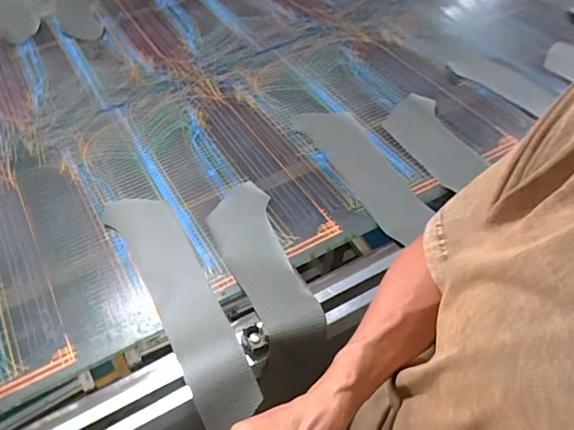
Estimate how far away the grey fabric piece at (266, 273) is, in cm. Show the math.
Edge pixels: (229, 190), (300, 339)
Actual size ≈ 25.2 cm
Apparent size = √((300 − 229)² + (339 − 190)²) = 165 px
Focal length ≈ 430 px
Distance from the camera = focal length × actual size / apparent size = 430 × 25.2 / 165 = 65.7 cm
